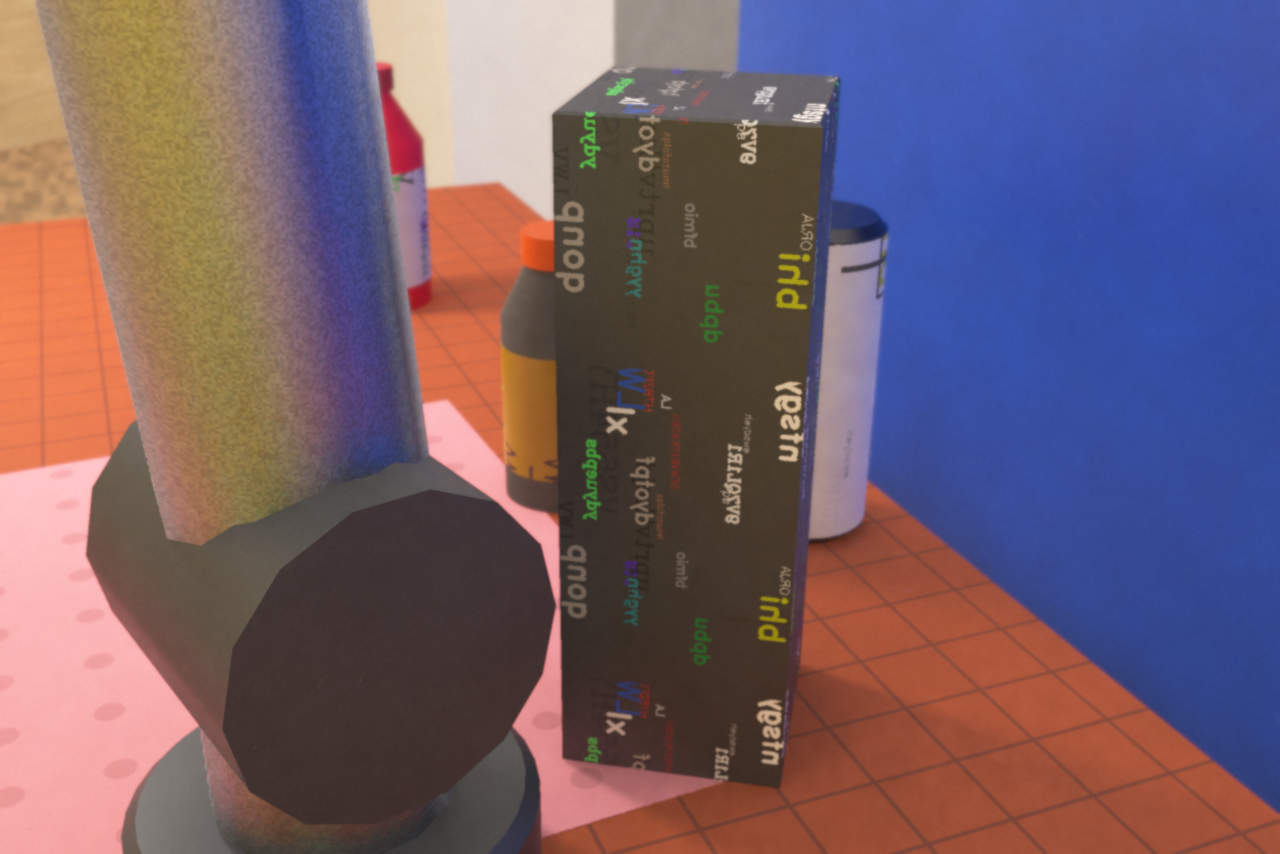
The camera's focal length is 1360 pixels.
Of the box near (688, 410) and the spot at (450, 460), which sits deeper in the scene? the spot at (450, 460)
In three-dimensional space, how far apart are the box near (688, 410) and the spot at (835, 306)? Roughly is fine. 16 cm
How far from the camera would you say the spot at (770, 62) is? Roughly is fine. 111 cm
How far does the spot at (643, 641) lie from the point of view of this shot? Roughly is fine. 41 cm
